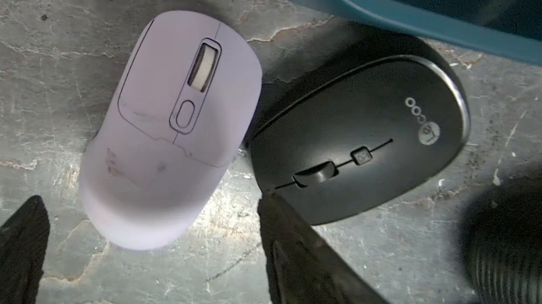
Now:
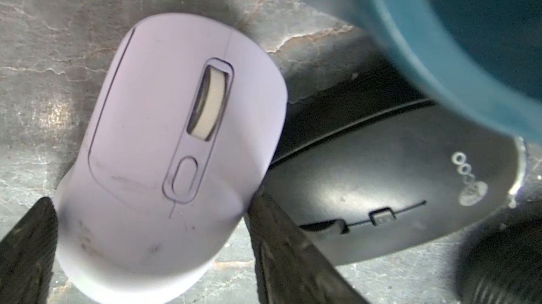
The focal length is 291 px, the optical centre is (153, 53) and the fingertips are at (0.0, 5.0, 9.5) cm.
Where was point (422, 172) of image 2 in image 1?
[384, 114]
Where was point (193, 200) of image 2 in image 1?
[191, 132]
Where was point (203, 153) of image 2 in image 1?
[199, 99]
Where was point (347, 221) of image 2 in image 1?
[335, 163]
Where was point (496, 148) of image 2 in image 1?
[438, 95]
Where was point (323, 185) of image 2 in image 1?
[310, 133]
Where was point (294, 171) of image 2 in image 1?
[286, 124]
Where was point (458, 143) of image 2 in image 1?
[409, 92]
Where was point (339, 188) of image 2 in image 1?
[323, 134]
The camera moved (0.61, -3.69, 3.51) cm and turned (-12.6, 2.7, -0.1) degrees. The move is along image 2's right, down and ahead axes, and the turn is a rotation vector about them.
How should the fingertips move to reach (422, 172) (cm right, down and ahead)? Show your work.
Same point in image 1: (384, 114)
Lens distortion: small
With the camera's turn undone = (384, 114) rotated by (12.6, -2.7, 0.1) degrees = (358, 49)
Parallax in y = 49 - 172 = -123 px
Pixels from centre = 49 - 53 = -4 px
Depth = (focal length * move down - pixels from centre * move ahead) / parallax = (291 * (-3.69) - (-4) * 3.51) / (-123) = (-1073.79 - (-14.04)) / (-123) = -1059.75 / (-123) = 8.6 cm
Right of the camera ~ 8.0 cm
Down from the camera ~ 3.3 cm
From the fingertips = (right, down, depth) - fingertips = (8.0, 3.3, 8.6) - (0.0, 5.0, 9.5) = (8.0, -1.7, -0.9) cm
Is that point where the fingertips would close? no
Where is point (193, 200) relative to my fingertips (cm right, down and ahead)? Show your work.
Same point in image 1: (191, 132)
Lens distortion: small
With the camera's turn undone = (191, 132) rotated by (12.6, -2.7, 0.1) degrees = (176, 66)
Parallax in y = 66 - 200 = -134 px
Pixels from centre = 66 - 53 = 13 px
Depth = (focal length * move down - pixels from centre * move ahead) / parallax = (291 * (-3.69) - 13 * 3.51) / (-134) = (-1073.79 - 45.63) / (-134) = -1119.42 / (-134) = 8.4 cm
Right of the camera ~ 1.2 cm
Down from the camera ~ 4.0 cm
From the fingertips = (right, down, depth) - fingertips = (1.2, 4.0, 8.4) - (0.0, 5.0, 9.5) = (1.2, -1.0, -1.1) cm
Is that point where the fingertips would close? maybe
